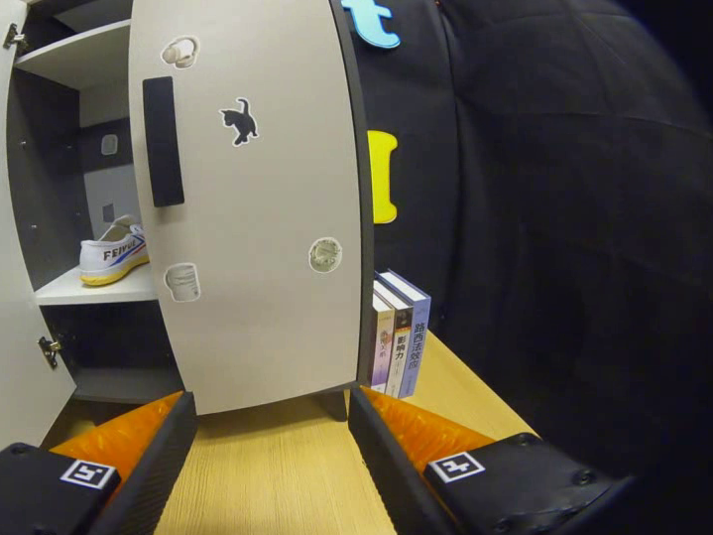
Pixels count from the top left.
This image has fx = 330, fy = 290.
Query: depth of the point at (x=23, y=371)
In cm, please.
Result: 21.7 centimeters.
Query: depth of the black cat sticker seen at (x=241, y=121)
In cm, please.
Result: 29.8 centimeters.
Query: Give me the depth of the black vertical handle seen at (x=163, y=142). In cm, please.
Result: 24.3 centimeters.
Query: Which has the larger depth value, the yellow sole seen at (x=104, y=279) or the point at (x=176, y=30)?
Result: The yellow sole seen at (x=104, y=279).
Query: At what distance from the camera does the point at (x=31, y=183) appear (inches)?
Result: 10.7 inches.
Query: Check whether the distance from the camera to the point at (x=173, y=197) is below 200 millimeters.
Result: No.
